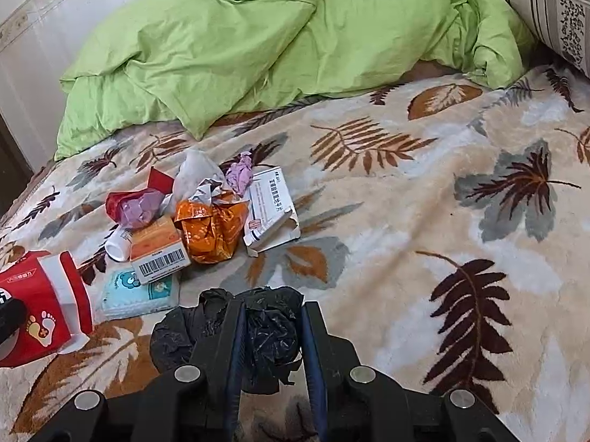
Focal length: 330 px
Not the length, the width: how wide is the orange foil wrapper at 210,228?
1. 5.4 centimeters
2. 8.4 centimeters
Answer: 1
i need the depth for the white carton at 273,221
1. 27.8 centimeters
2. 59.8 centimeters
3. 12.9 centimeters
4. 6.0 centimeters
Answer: 1
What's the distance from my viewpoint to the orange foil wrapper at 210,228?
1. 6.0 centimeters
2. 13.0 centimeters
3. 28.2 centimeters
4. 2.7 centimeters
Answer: 3
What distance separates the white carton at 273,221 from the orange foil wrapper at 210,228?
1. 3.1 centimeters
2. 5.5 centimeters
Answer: 2
